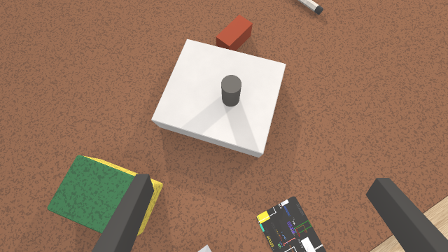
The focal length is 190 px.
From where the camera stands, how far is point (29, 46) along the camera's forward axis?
0.996 ft

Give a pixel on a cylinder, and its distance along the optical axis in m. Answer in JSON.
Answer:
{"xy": [231, 90], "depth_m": 0.199}

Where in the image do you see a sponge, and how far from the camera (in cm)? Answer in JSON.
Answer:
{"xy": [95, 192], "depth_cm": 19.9}

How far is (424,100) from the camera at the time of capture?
26.7 cm

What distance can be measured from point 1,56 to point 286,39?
445mm

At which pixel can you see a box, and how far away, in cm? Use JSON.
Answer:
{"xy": [205, 105], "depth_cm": 23.4}

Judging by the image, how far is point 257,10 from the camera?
31.7cm

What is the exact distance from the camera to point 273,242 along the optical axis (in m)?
0.219

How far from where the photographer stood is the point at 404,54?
0.289m

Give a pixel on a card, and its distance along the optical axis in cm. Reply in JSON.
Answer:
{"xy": [289, 228], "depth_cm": 22.2}

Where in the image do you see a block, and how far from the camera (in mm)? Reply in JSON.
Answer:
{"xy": [235, 33], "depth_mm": 274}

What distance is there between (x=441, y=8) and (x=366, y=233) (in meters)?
0.381

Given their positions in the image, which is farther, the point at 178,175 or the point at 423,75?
the point at 423,75

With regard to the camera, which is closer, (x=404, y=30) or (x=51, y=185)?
(x=51, y=185)

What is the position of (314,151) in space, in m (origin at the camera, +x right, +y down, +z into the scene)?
(0.118, 0.033, 0.249)

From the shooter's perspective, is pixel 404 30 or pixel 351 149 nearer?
pixel 351 149

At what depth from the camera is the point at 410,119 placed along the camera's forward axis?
259 mm

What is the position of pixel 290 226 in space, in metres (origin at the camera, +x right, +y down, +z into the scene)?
(0.078, 0.117, 0.223)

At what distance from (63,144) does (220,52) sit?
0.242 meters

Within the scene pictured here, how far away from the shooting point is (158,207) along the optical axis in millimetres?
232

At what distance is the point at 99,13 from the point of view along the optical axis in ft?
1.052

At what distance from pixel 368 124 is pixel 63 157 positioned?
1.338ft
